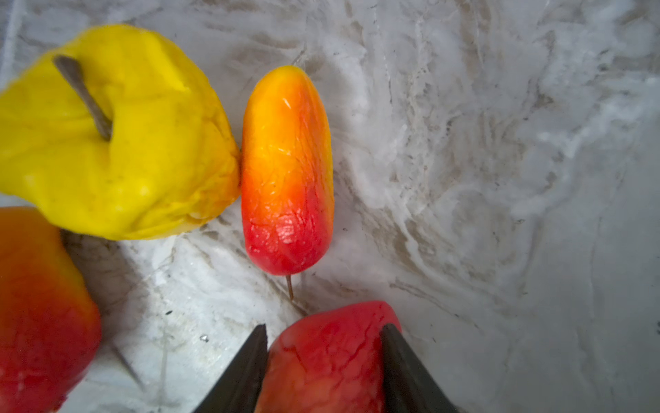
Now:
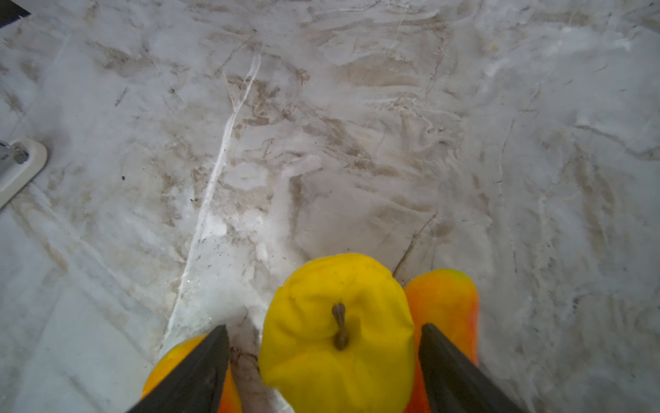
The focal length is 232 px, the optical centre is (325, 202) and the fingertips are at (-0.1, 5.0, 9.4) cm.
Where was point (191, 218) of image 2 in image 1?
out of view
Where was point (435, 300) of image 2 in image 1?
[264, 101]
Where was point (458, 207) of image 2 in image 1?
[329, 39]
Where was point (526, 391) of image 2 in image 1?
[400, 216]
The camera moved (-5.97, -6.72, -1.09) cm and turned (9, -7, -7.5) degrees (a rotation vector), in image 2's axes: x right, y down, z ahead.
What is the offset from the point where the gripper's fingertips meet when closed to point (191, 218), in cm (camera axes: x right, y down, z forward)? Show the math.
In image 1: out of view, so can't triangulate
Depth ≈ 16.2 cm
Right of the camera = (x - centre x) * depth / focal length = (191 - 325) * 16.2 / 232 = -9.4 cm
Down from the camera = (y - centre y) * depth / focal length = (218 - 202) * 16.2 / 232 = 1.1 cm
From the fingertips = (right, down, depth) - fingertips = (-9.4, 1.1, 16.2) - (-0.1, 5.0, 9.4) = (-9.3, -3.9, 6.8) cm
Between the fingers? no
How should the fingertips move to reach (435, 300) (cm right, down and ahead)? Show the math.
In image 1: (264, 101)
Lens distortion: small
Without the rotation = (264, 101) rotated by (-9, 7, 7.5) degrees = (306, 139)
Parallax in y = 139 - 300 = -161 px
Pixels from centre = 139 - 202 = -63 px
Depth = (focal length * move down - pixels from centre * move ahead) / parallax = (232 * (-6.72) - (-63) * (-1.09)) / (-161) = (-1559.04 - 68.67) / (-161) = -1627.71 / (-161) = 10.1 cm
Right of the camera ≈ 4.8 cm
Down from the camera ≈ 4.0 cm
From the fingertips = (right, down, depth) - fingertips = (4.8, 4.0, 10.1) - (-0.1, 5.0, 9.4) = (4.9, -1.0, 0.7) cm
Between the fingers? maybe
